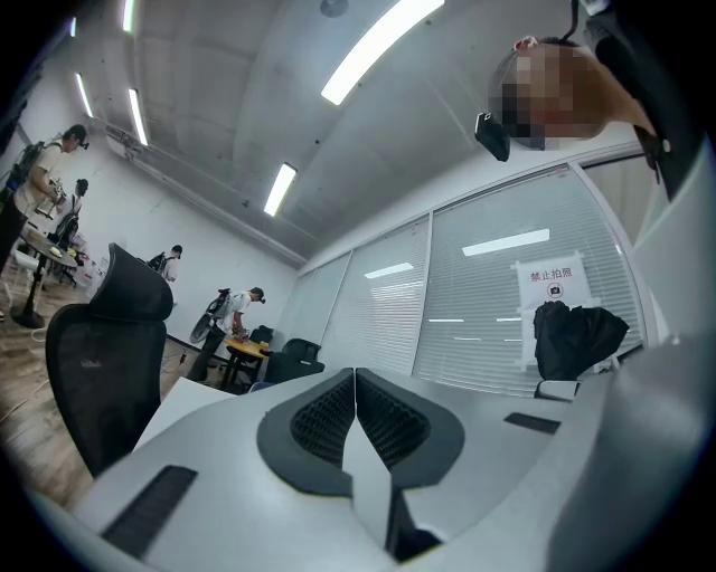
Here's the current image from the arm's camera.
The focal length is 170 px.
A string stretched from point (293, 334) to point (224, 188) would measure 3.54 m.
A string stretched from point (391, 283) to point (403, 316) would measure 0.32 m.
A string stretched from point (286, 351) to point (452, 231) would measure 1.47 m.
Behind point (452, 231), at a greater camera distance, sits point (293, 334), by 1.38 m.
The offset in depth of point (391, 283) relative to point (403, 316) is 0.23 m.
Point (224, 188) is at a depth of 2.86 m.
The distance from the camera to point (286, 351) is 1.19 m.
